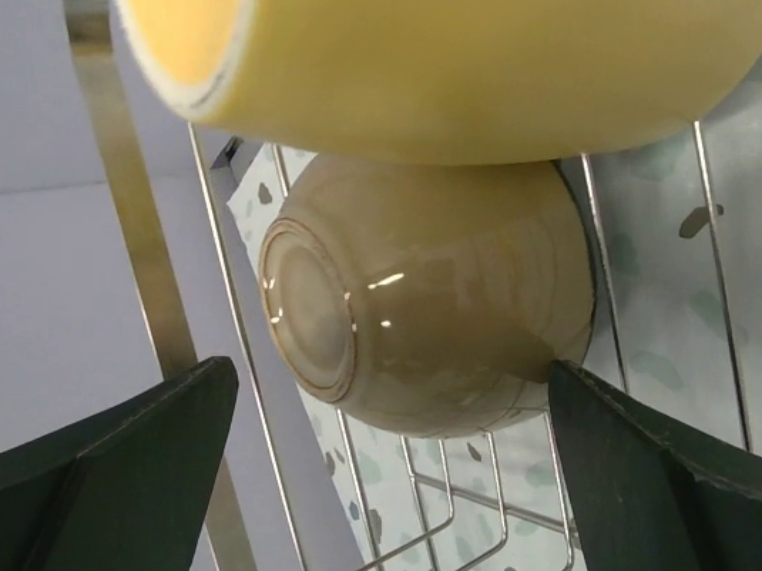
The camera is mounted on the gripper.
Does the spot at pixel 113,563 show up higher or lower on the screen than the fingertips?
lower
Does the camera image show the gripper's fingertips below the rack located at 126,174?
yes
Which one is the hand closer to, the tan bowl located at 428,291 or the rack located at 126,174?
the tan bowl
